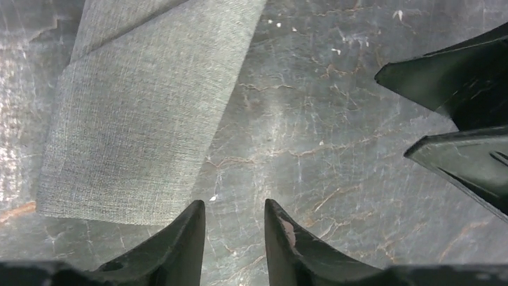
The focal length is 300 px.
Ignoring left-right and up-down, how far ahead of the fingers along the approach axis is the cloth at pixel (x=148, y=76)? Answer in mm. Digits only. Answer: 52
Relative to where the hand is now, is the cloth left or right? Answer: left
